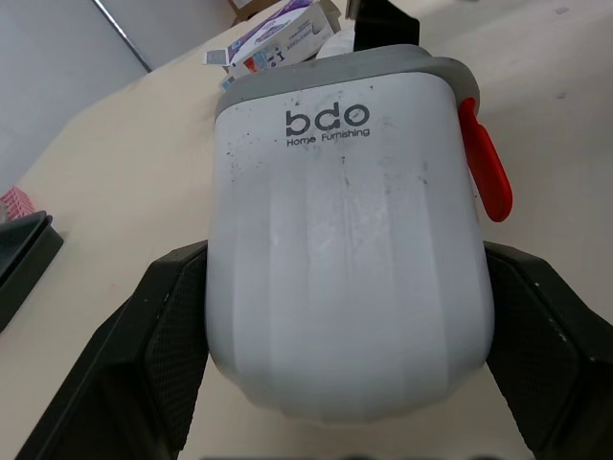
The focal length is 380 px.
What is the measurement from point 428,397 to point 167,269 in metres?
0.056

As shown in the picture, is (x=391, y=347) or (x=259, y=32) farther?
(x=259, y=32)

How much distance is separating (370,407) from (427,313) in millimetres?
20

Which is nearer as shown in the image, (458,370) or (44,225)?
(458,370)

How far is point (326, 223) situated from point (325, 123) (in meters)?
0.027

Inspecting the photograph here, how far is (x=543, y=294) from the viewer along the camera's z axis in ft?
0.216

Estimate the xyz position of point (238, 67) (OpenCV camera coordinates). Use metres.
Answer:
(-0.059, -0.144, 0.324)

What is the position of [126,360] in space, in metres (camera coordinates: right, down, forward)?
(-0.027, 0.020, 0.056)

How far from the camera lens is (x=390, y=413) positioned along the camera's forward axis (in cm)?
7.0

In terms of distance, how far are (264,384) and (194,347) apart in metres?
0.017

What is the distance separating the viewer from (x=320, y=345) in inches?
2.71

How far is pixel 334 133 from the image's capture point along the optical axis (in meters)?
0.085

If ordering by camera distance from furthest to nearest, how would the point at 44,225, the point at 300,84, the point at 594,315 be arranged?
the point at 44,225 > the point at 300,84 > the point at 594,315

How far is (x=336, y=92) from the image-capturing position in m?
0.090

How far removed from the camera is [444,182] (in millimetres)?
77

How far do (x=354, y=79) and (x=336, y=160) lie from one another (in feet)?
0.080

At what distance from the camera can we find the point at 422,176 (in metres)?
0.077

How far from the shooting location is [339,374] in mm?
67

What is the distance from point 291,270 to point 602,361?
0.052m

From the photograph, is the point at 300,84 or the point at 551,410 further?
the point at 300,84

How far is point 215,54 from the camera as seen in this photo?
0.351 metres

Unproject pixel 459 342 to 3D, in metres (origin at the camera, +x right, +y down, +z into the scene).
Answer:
(0.028, 0.020, 0.067)

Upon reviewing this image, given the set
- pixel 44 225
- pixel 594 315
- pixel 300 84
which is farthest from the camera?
pixel 44 225
